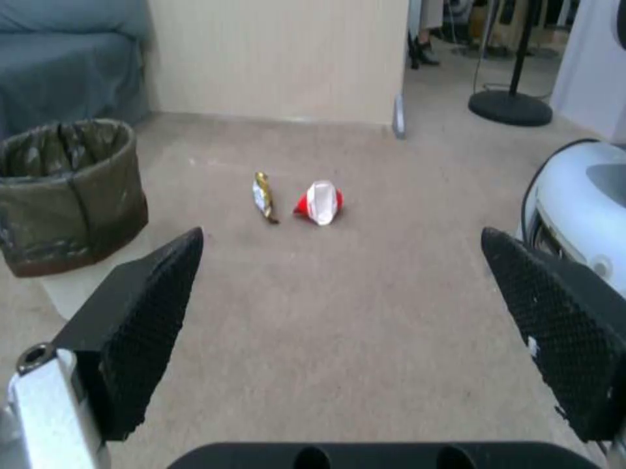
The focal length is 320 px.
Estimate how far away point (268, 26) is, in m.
1.46
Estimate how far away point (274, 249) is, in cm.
84.2
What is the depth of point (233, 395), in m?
0.55
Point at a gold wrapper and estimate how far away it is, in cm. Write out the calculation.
Pixel: (263, 196)
Endpoints: (257, 172), (268, 221)
Span in pixels = √((268 - 257)² + (221 - 172)²) = 50 px
Actual span ≈ 15.8 cm
Depth = focal length · actual span / span in pixels = 320 · 15.8 / 50 = 101.1 cm
